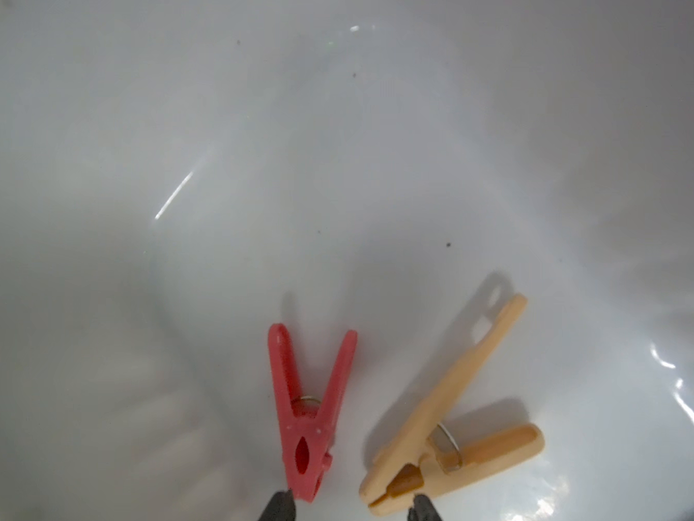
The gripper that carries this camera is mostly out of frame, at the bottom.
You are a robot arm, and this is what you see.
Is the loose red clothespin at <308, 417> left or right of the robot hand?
With the gripper as reference, the loose red clothespin at <308, 417> sits to the left.

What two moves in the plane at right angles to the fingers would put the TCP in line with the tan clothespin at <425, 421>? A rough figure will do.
Aligning the claw with the tan clothespin at <425, 421> in the end effector's frame takes 20 millimeters to the right and 7 millimeters up.

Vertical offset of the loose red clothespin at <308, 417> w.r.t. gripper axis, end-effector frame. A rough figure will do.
The end-effector-frame vertical offset from the gripper line to the loose red clothespin at <308, 417> comes out to 4 millimeters up.

